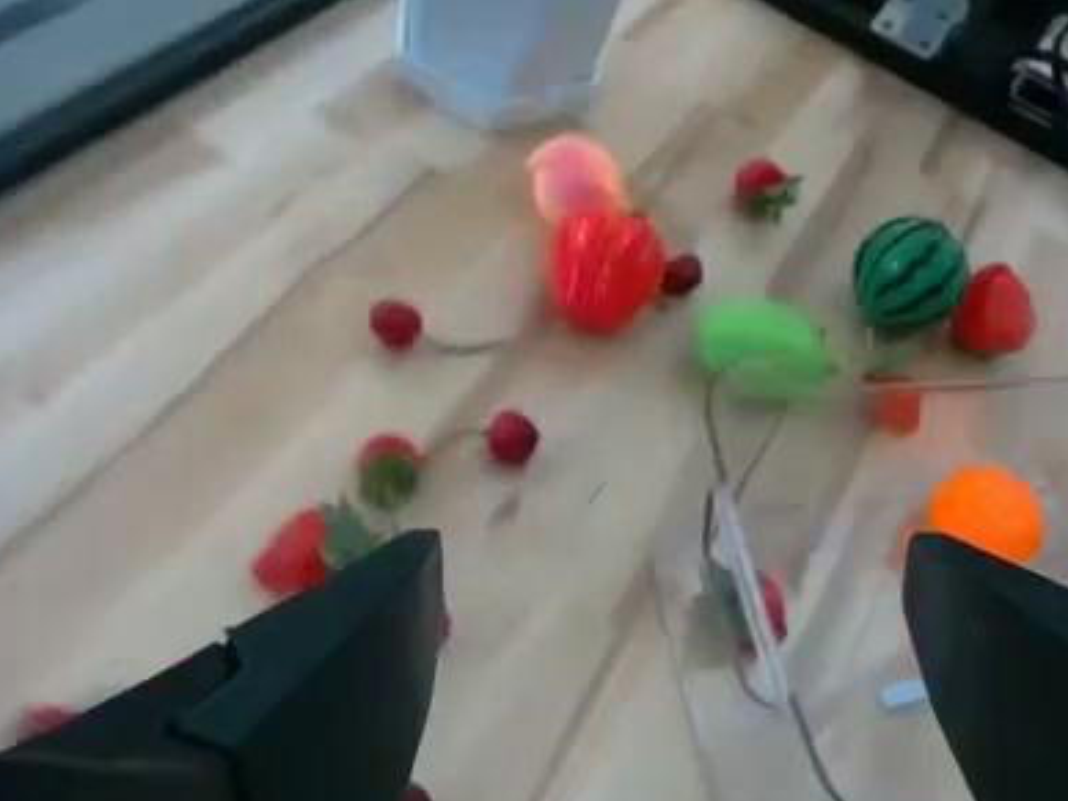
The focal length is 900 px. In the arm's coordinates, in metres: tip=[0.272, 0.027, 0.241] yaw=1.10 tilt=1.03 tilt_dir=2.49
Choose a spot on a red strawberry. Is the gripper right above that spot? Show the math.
Red strawberry: pixel (995, 312)
Going straight down, the gripper lands: below the picture
Offset right in the picture ≈ 0.271 m
Offset up in the picture ≈ 0.292 m
Picture right, in the arm's axes = (cos(yaw), sin(yaw)) = (cos(1.10), sin(1.10)) = (0.454, 0.891)
Picture up, in the arm's axes = (-sin(yaw), cos(yaw)) = (-0.891, 0.454)
Move = offset right × picture right + offset up × picture up = 0.271 × (0.454, 0.891) + 0.292 × (-0.891, 0.454) = (-0.137, 0.374) m
New position = tip + move = (0.272, 0.027) + (-0.137, 0.374) = (0.135, 0.401) m
Length of the move = √((-0.137)² + 0.374²) = 0.398 m
Lined up (within 0.02 m)? 0.398 ≥ 0.02, so no
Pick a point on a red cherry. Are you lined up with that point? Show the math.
Red cherry: pixel (397, 320)
Going straight down, the gripper lands: below the picture
Offset right in the picture ≈ -0.041 m
Offset up in the picture ≈ 0.229 m
Picture right, in the arm's axes = (cos(yaw), sin(yaw)) = (cos(1.10), sin(1.10)) = (0.454, 0.891)
Picture up, in the arm's axes = (-sin(yaw), cos(yaw)) = (-0.891, 0.454)
Move = offset right × picture right + offset up × picture up = -0.041 × (0.454, 0.891) + 0.229 × (-0.891, 0.454) = (-0.223, 0.067) m
New position = tip + move = (0.272, 0.027) + (-0.223, 0.067) = (0.049, 0.094) m
Length of the move = √((-0.223)² + 0.067²) = 0.233 m
Lined up (within 0.02 m)? 0.233 ≥ 0.02, so no
